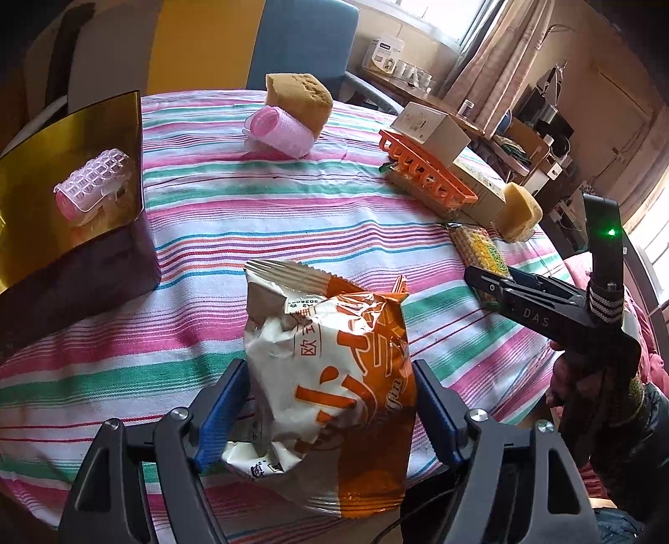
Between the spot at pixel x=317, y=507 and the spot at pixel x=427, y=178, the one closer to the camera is the spot at pixel x=317, y=507.
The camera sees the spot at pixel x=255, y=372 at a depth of 8.7 centimetres.
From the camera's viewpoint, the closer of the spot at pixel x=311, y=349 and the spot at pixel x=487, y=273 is the spot at pixel x=311, y=349.
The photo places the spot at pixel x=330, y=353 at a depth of 8.4 centimetres.
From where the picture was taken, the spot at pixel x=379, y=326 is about 9.3 centimetres away.
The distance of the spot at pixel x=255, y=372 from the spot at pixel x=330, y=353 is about 2.8 centimetres.
